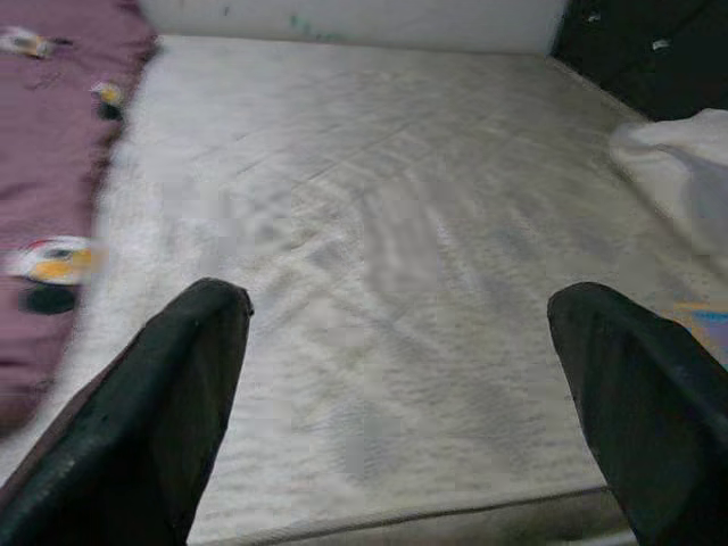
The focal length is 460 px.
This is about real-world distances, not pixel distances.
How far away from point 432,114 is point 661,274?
596mm

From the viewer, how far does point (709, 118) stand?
851 mm

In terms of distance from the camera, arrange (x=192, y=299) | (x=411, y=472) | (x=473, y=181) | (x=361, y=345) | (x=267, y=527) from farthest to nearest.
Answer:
1. (x=473, y=181)
2. (x=361, y=345)
3. (x=411, y=472)
4. (x=267, y=527)
5. (x=192, y=299)

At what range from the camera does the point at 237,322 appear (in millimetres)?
93

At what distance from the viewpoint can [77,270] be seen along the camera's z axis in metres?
0.56

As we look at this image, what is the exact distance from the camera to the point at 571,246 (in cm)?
73.5

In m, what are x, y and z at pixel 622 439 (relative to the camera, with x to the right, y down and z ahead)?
(0.043, 0.028, 0.077)

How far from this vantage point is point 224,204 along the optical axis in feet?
2.35

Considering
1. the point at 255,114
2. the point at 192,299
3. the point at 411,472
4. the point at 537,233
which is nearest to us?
the point at 192,299

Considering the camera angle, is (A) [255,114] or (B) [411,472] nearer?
(B) [411,472]

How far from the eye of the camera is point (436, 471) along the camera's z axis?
0.43 m

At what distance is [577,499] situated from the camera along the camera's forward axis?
0.43 metres

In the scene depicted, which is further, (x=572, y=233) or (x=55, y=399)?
(x=572, y=233)

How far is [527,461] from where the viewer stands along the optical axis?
450mm

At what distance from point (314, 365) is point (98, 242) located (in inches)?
13.85

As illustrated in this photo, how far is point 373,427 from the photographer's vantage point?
45.9cm

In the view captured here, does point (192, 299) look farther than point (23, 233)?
No

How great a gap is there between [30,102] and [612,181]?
3.651 ft

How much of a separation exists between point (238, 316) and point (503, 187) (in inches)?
32.42

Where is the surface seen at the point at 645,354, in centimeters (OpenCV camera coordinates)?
(4.3, 1.3, 7.1)

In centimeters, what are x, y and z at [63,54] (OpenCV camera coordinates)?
(-65.9, -47.1, 101.0)

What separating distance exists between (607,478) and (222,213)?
0.68 metres

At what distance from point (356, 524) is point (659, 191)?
0.77 metres
